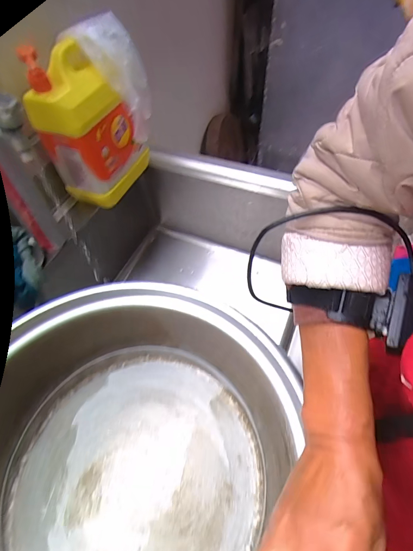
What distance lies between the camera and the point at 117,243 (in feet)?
2.971

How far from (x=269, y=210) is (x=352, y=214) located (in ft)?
1.715

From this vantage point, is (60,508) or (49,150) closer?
(60,508)

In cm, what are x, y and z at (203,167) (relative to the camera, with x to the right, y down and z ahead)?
(-0.8, -27.8, 80.6)

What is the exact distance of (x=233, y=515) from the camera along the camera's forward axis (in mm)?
390

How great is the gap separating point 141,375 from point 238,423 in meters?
0.167

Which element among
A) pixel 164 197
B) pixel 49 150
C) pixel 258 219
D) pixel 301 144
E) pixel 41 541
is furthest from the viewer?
pixel 301 144

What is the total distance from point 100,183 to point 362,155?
1.898ft

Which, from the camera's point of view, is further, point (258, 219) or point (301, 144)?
point (301, 144)

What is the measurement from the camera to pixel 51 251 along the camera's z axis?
668 millimetres

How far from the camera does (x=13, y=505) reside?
40.7cm

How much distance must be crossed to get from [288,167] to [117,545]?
1.811 metres

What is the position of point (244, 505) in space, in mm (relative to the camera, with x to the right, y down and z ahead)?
(48, 290, 397)

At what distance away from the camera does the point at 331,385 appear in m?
0.266

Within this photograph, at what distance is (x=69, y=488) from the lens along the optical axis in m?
0.406

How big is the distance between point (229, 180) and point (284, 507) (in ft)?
2.199

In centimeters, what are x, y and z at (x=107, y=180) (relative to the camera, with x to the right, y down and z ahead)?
(-21.6, -20.6, 68.4)

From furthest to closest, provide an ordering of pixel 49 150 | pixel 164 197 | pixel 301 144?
pixel 301 144, pixel 164 197, pixel 49 150

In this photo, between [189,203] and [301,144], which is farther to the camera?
[301,144]

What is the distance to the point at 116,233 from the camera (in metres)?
0.890

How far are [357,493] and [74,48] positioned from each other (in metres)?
0.747

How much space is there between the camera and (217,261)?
3.116 feet

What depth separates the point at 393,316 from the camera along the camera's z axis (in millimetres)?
273
